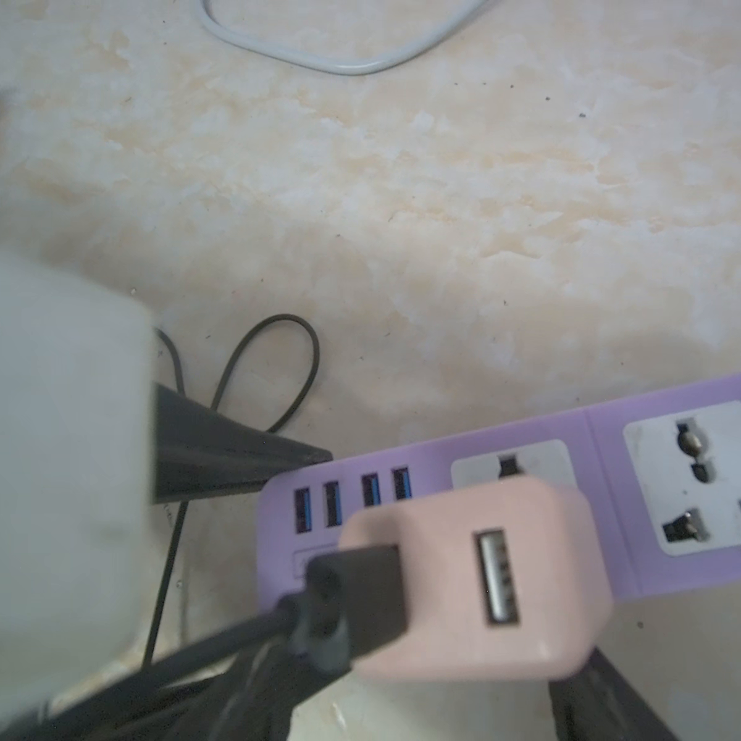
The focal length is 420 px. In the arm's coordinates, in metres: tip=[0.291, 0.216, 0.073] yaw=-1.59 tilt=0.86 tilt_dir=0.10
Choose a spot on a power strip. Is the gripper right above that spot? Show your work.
Power strip: pixel (704, 469)
Going straight down, the gripper lands at: (422, 624)
Error right in the picture ≈ 0.068 m
Error up in the picture ≈ 0.032 m
Picture right, in the arm's axes = (cos(yaw), sin(yaw)) = (cos(-1.59), sin(-1.59)) = (-0.019, -1.000)
Picture up, in the arm's axes = (-sin(yaw), cos(yaw)) = (1.000, -0.019)
Move = error right × picture right + error up × picture up = 0.068 × (-0.019, -1.000) + 0.032 × (1.000, -0.019) = (0.031, -0.069) m
Goal = tip + move = (0.291, 0.216) + (0.031, -0.069) = (0.322, 0.147) m
Length of the move = √(0.031² + (-0.069)²) = 0.076 m
Lined up (within 0.02 m)? 0.076 ≥ 0.02, so no
